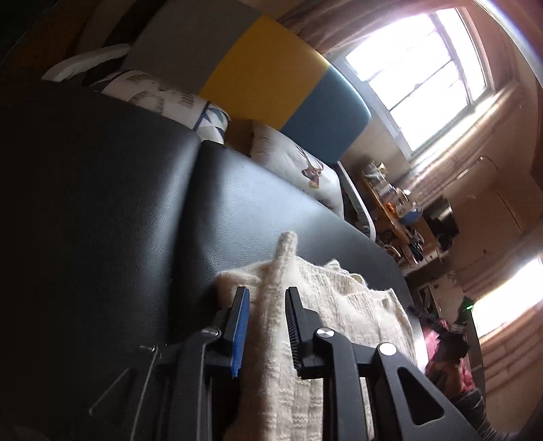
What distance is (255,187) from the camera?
33.3 cm

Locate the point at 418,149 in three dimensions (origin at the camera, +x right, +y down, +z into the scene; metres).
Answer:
(1.306, -0.752, 1.336)

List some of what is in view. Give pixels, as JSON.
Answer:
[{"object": "cream knitted sweater", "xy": [346, 305]}, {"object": "bright window", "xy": [424, 67]}]

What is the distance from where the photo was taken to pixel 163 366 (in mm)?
63

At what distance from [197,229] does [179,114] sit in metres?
0.45

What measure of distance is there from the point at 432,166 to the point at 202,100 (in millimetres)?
1671

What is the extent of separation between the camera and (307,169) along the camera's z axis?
2.563ft

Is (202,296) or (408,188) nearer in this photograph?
(202,296)

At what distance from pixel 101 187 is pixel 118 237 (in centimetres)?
6.2

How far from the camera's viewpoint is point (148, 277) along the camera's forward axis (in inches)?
6.14

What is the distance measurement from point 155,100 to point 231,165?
1.214 feet

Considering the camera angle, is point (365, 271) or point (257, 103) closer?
point (365, 271)

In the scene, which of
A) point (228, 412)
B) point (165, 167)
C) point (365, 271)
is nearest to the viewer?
point (228, 412)

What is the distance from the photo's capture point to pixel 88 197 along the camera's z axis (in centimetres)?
14.5

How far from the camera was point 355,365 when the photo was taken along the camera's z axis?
61 millimetres

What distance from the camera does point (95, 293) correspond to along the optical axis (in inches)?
4.59

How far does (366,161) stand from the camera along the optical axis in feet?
4.40

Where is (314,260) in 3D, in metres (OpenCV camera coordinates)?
(0.077, 0.037, 0.336)
